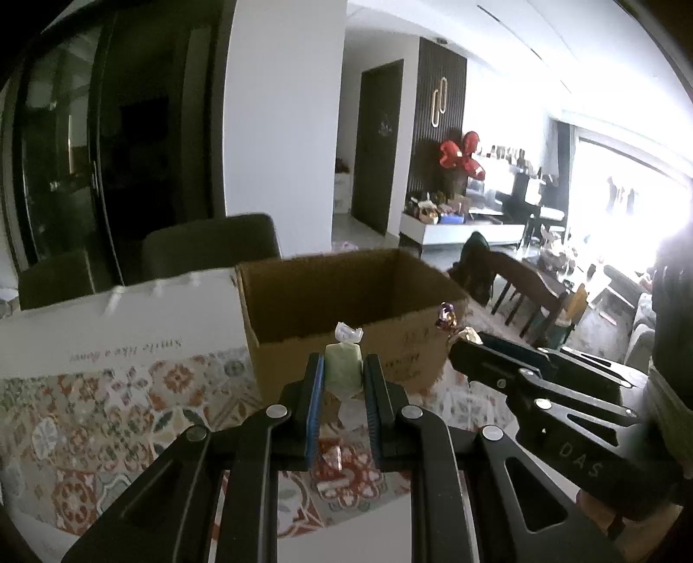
- the open cardboard box @ column 347, row 299 vs the purple candy @ column 448, row 318 farther: The open cardboard box
- foreground pick, the pale green wrapped candy @ column 343, row 366 vs the spot at column 341, row 186: The pale green wrapped candy @ column 343, row 366
- depth offset the spot at column 493, row 229 relative to the spot at column 325, row 362: 8.6 ft
- measured depth of the spot at column 375, row 161: 9.6 ft
- greater camera distance (the spot at column 424, row 228, the spot at column 172, row 378): The spot at column 424, row 228
- the spot at column 442, row 205 camera range: 8.1 ft
